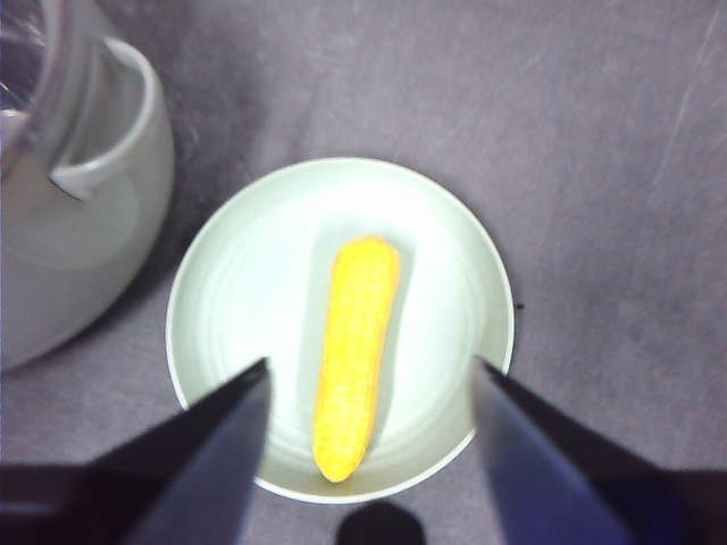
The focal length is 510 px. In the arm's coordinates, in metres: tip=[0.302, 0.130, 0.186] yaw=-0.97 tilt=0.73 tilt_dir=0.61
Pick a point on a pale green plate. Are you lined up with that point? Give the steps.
Pale green plate: pixel (248, 300)
Spot straight below the gripper: (372, 416)
Error right in the image ≈ -0.079 m
Error up in the image ≈ 0.072 m
Image right, in the arm's axes = (cos(yaw), sin(yaw)) = (cos(-0.97), sin(-0.97)) = (0.565, -0.825)
Image up, in the arm's axes = (-sin(yaw), cos(yaw)) = (0.825, 0.565)
Move = error right · image right + error up · image up = -0.079 · (0.565, -0.825) + 0.072 · (0.825, 0.565) = (0.015, 0.106) m
Target = tip + move = (0.302, 0.130) + (0.015, 0.106) = (0.317, 0.236) m
Length of the move = √(0.015² + 0.106²) = 0.107 m
Lined up (within 0.02 m)? 0.107 ≥ 0.02, so no
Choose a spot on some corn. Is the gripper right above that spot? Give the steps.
Corn: pixel (365, 278)
Spot straight below the gripper: (372, 416)
Error right in the image ≈ -0.004 m
Error up in the image ≈ 0.073 m
Image right, in the arm's axes = (cos(yaw), sin(yaw)) = (cos(-0.97), sin(-0.97)) = (0.565, -0.825)
Image up, in the arm's axes = (-sin(yaw), cos(yaw)) = (0.825, 0.565)
Move = error right · image right + error up · image up = -0.004 · (0.565, -0.825) + 0.073 · (0.825, 0.565) = (0.058, 0.045) m
Target = tip + move = (0.302, 0.130) + (0.058, 0.045) = (0.360, 0.175) m
Length of the move = √(0.058² + 0.045²) = 0.073 m
Lined up (within 0.02 m)? 0.073 ≥ 0.02, so no
